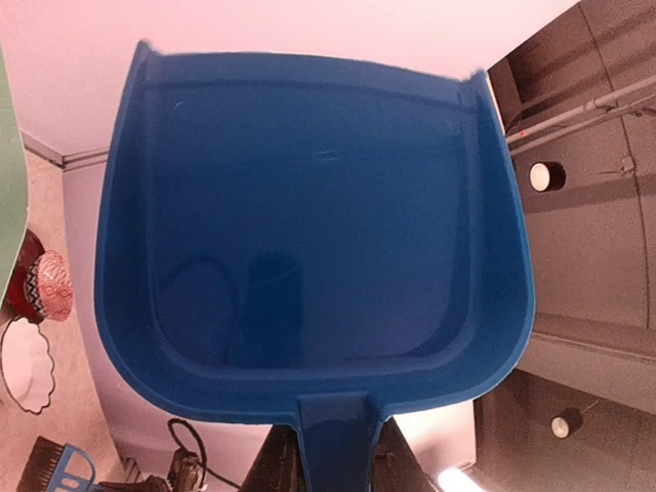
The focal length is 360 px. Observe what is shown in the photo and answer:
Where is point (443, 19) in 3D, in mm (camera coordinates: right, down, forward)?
(170, -336, 447)

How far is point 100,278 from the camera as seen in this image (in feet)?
0.24

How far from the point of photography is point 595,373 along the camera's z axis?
6.150 feet

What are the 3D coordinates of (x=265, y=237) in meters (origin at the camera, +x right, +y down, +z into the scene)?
(-0.019, -0.003, 0.106)

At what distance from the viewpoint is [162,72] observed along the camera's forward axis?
0.11 metres

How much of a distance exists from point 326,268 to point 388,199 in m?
0.03

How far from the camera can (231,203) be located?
0.347 feet

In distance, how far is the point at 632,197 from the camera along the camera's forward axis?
1.75m

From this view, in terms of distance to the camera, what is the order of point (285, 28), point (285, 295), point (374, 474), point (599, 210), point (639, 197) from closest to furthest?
1. point (374, 474)
2. point (285, 295)
3. point (285, 28)
4. point (639, 197)
5. point (599, 210)

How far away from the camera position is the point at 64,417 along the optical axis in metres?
0.47

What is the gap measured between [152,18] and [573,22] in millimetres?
2968

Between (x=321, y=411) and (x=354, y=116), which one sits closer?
(x=321, y=411)

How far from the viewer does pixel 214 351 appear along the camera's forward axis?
0.316 ft

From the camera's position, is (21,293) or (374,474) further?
(21,293)

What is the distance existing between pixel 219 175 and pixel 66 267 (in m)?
0.60

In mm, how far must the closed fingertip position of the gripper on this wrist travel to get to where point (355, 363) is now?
20

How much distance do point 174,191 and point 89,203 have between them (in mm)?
808

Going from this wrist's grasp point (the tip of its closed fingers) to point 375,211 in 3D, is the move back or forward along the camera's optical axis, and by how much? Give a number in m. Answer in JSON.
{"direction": "forward", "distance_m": 0.019}

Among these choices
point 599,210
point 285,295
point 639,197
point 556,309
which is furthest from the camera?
point 556,309

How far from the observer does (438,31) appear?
480mm

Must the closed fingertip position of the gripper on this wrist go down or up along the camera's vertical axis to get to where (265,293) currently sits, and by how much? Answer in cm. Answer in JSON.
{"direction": "up", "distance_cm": 3.7}

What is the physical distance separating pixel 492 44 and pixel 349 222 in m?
0.62

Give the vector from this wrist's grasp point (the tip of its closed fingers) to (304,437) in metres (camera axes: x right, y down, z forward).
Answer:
(-0.007, -0.008, -0.020)

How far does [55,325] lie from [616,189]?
2844mm

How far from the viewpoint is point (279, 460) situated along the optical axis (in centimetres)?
6.9

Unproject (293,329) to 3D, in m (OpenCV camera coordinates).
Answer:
(-0.010, 0.024, 0.103)

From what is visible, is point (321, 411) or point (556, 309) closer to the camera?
point (321, 411)
